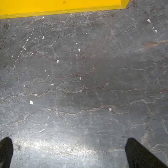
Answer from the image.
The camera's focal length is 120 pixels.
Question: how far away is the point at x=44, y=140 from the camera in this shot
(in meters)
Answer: It's 0.227 m away.

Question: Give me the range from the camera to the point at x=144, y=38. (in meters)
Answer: 0.246 m from the camera.

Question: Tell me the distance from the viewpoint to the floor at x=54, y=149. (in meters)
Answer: About 0.226 m from the camera.

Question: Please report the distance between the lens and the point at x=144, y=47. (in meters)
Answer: It's 0.245 m away.

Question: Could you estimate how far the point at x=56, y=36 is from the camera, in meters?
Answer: 0.245 m, roughly.

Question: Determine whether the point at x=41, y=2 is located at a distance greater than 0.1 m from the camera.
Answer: yes

